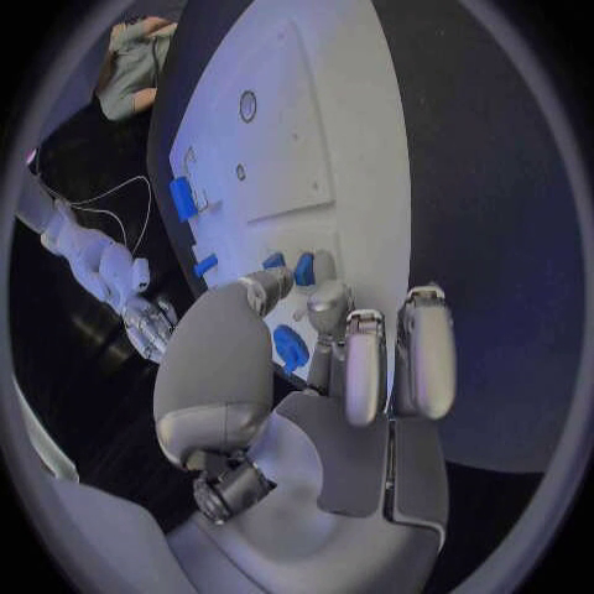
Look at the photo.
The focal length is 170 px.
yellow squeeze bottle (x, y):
Not in frame.
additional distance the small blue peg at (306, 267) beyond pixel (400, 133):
7cm.
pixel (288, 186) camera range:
12cm.
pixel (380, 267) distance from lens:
11cm.
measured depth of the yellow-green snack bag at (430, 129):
Not in view.
